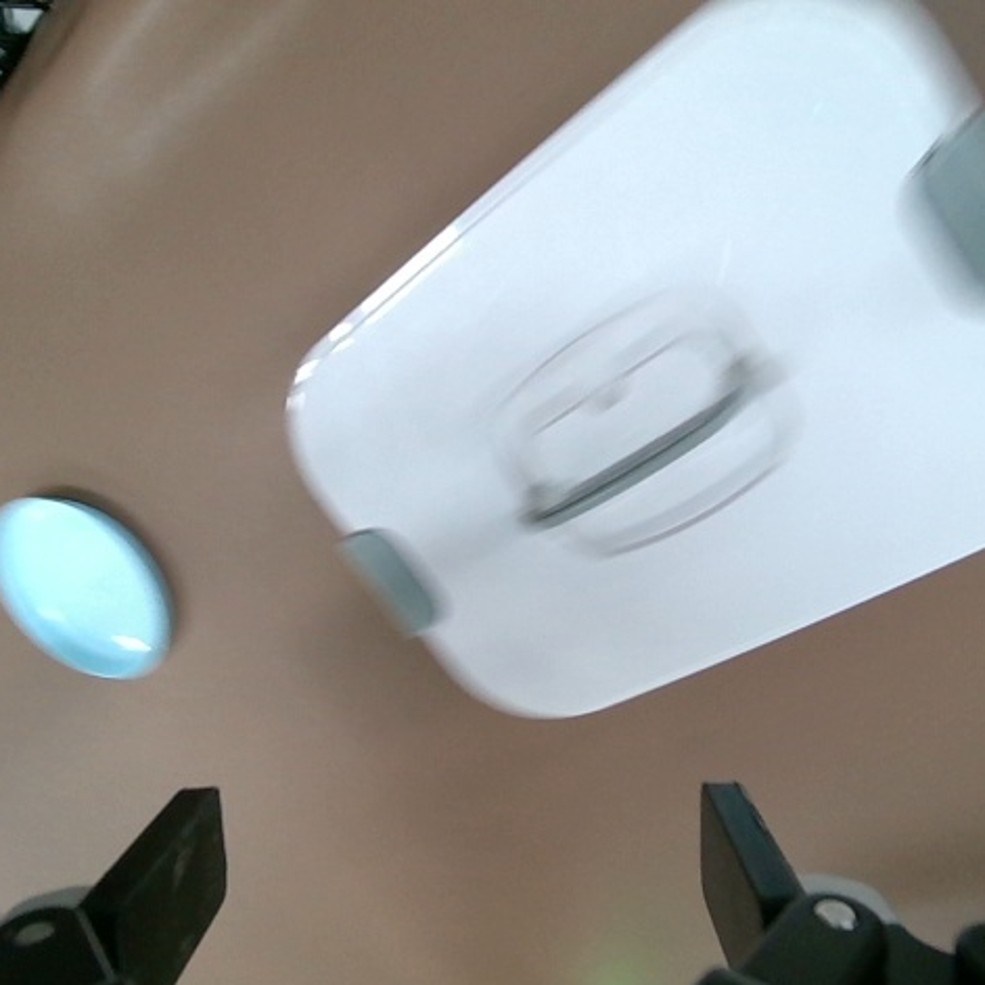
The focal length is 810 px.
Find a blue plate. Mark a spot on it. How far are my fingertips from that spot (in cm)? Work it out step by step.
Where the fingertips would meet: at (463, 799), depth ≈ 16.4 cm
Blue plate: at (78, 584), depth ≈ 75.8 cm
Forward = object depth − fingertip depth = 75.8 − 16.4 = 59.4 cm
Right of the fingertips ≈ -40.2 cm
Down from the fingertips ≈ 1.5 cm
Total distance = √(forward² + right² + down²) = √(59.4² + (-40.2)² + 1.5²) = 71.7 cm
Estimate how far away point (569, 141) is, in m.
0.324
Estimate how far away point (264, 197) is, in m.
0.541
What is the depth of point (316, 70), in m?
0.495
